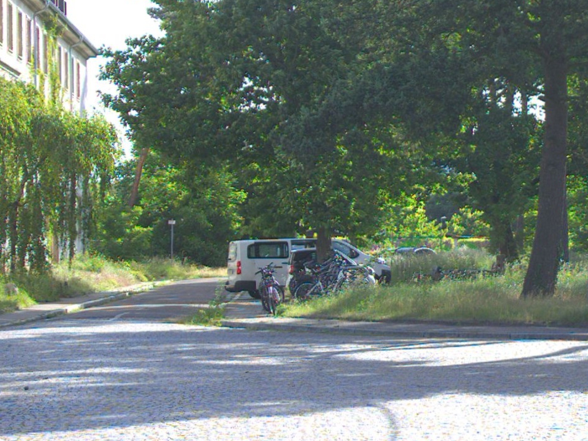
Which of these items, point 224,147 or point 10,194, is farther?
point 10,194

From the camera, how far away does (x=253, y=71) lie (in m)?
55.7

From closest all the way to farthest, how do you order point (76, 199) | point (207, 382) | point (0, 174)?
point (207, 382) → point (76, 199) → point (0, 174)

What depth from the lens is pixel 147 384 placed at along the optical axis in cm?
2343

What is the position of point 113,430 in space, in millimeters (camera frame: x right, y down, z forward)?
(-1481, 1714, 17611)

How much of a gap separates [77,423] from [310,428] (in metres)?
2.17

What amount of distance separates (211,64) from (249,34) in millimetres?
2565

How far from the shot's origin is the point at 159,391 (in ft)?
73.0

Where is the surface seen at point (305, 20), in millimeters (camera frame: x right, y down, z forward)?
(301, -5121, 55595)

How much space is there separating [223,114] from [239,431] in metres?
41.2

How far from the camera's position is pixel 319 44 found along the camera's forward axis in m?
57.6

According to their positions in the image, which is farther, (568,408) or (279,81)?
(279,81)

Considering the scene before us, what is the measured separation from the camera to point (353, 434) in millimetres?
16998

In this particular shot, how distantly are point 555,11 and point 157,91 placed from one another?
1723 centimetres

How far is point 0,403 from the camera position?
21.2 metres

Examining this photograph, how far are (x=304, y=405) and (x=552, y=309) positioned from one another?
762 inches

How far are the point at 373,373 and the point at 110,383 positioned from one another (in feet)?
11.2

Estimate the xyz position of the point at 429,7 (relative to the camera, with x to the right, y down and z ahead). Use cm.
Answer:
(285, -444, 4506)

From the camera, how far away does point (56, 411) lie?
1989 centimetres

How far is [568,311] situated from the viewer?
38.9m

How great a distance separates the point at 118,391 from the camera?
2246cm

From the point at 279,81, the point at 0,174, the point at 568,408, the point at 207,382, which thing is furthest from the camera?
the point at 0,174
